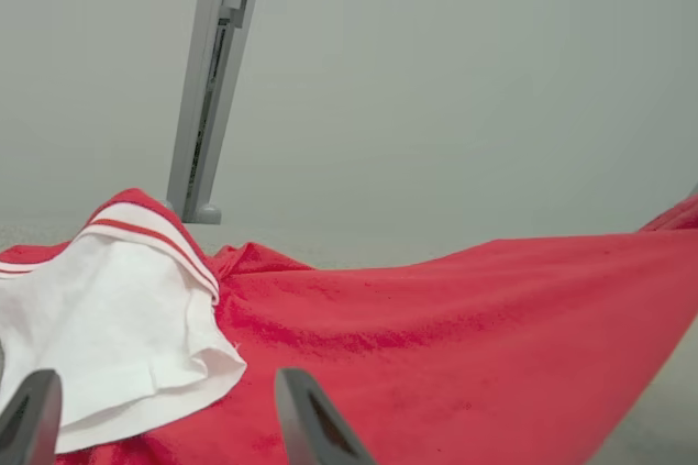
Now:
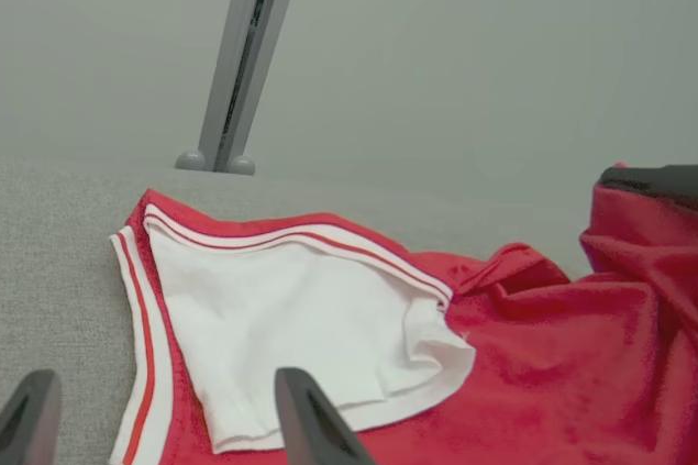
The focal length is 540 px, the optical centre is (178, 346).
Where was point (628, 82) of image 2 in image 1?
[566, 117]
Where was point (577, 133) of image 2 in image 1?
[524, 165]
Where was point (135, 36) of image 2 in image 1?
[102, 99]
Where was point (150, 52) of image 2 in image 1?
[116, 112]
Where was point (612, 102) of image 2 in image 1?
[554, 135]
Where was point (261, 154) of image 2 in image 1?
[228, 203]
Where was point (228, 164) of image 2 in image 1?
[195, 211]
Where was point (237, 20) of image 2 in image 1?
[196, 80]
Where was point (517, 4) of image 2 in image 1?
[453, 53]
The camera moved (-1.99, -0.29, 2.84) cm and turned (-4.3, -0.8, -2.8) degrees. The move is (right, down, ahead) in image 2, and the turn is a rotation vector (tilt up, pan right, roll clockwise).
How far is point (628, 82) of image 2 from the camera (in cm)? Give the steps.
Same point in image 1: (566, 117)
Lens distortion: too large to triangulate
Depth by eye ≈ 74.9 cm
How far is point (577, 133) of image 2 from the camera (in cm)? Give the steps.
Same point in image 1: (524, 165)
Lens distortion: too large to triangulate
Depth by eye ≈ 79.6 cm
